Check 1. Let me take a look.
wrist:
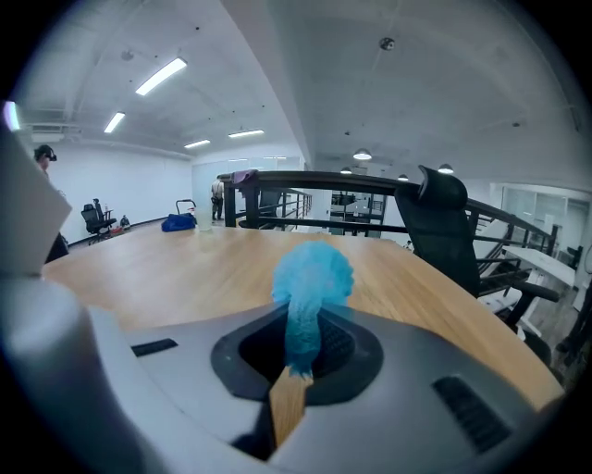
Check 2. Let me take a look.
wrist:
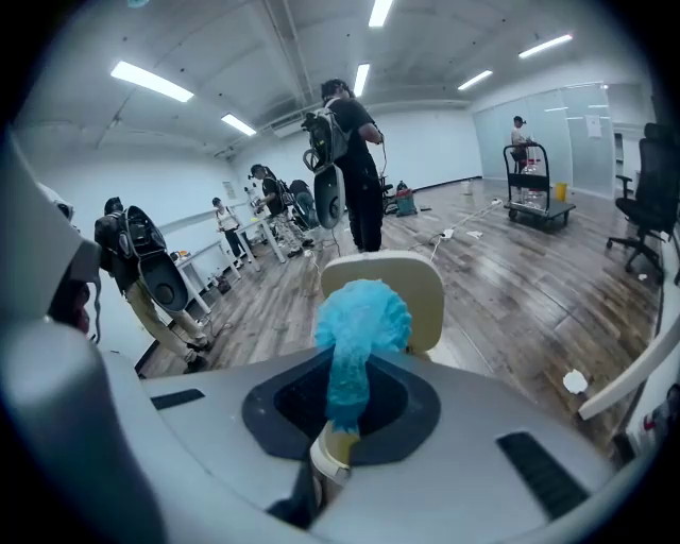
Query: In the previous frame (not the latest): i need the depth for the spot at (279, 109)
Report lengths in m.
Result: 3.46
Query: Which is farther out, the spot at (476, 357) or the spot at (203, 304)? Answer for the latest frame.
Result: spot at (203, 304)
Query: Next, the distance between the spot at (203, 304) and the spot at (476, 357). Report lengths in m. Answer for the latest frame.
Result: 2.64
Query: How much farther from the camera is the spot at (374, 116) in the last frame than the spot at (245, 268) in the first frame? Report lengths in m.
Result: 3.40
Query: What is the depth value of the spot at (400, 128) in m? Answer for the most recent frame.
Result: 3.83
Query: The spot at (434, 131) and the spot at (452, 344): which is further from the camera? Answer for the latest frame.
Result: spot at (434, 131)
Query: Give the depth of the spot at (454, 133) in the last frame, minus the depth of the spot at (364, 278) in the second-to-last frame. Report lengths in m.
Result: 3.51
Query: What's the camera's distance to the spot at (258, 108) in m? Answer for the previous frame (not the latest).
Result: 3.39
